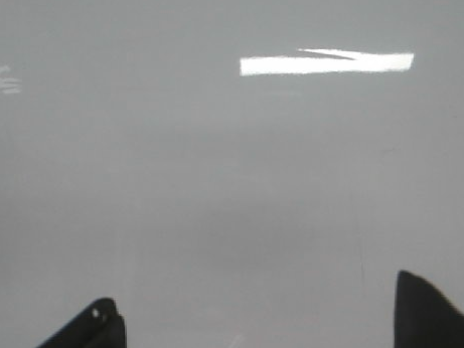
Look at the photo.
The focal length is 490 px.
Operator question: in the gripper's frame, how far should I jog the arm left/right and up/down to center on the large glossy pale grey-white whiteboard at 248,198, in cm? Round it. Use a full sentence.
In the tool frame, pointing the fingers straight at the large glossy pale grey-white whiteboard at 248,198 calls for a shift of 1 centimetre to the left and 7 centimetres down.
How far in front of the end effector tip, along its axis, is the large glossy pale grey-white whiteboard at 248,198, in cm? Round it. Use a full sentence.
The axial distance from the jaws to the large glossy pale grey-white whiteboard at 248,198 is 26 centimetres.
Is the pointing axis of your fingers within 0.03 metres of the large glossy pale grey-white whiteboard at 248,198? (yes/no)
No
